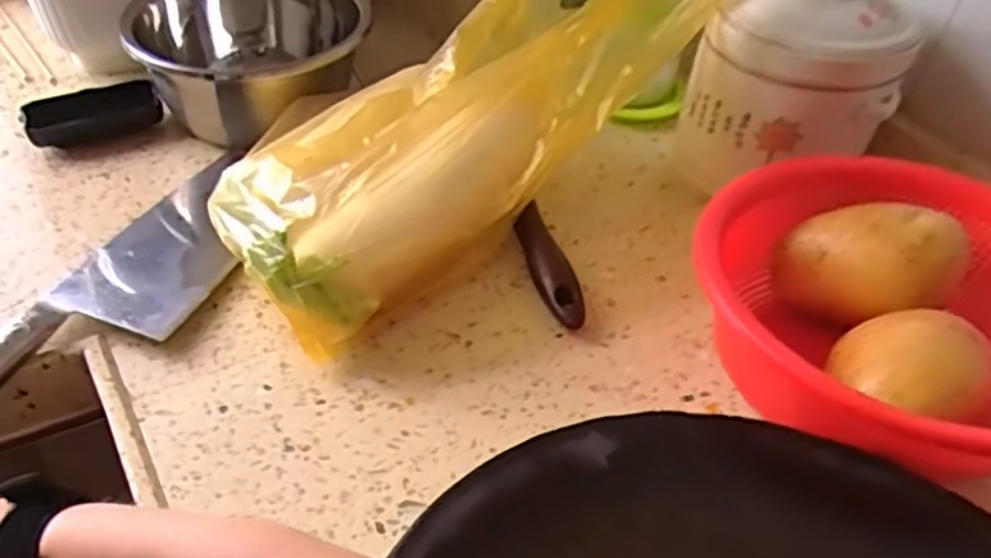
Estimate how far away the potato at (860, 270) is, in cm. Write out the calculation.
Edge pixels: (772, 282), (970, 240)
Physical size ≈ 12.2 cm
Apparent size = √((970 - 772)² + (282 - 240)²) = 202 px
Focal length ≈ 760 px
Distance = focal length × physical size / apparent size = 760 × 12.2 / 202 = 45.9 cm
